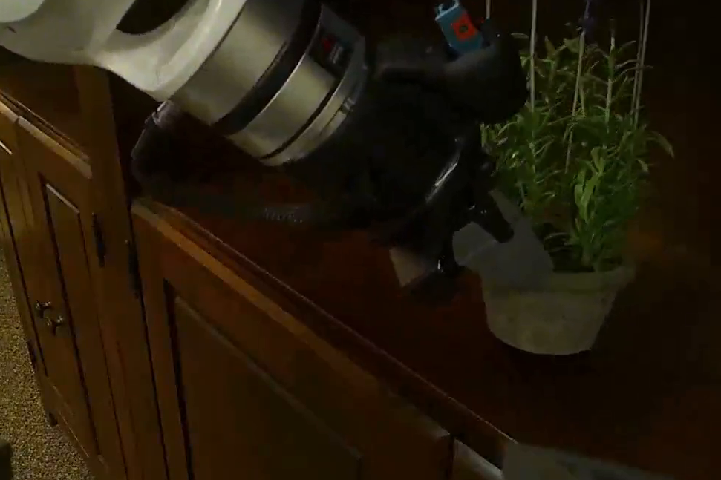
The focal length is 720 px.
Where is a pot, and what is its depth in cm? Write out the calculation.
Location: (557, 314)
Edge pixels: (487, 321), (611, 306)
Size in the image = √((611 − 487)² + (321 − 306)²) = 125 px
True size ≈ 7.2 cm
Distance = focal length × true size ÷ size in the image = 720 × 7.2 ÷ 125 = 41.5 cm
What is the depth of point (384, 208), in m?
0.336
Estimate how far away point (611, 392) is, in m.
0.419
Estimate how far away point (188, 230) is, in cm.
64.4
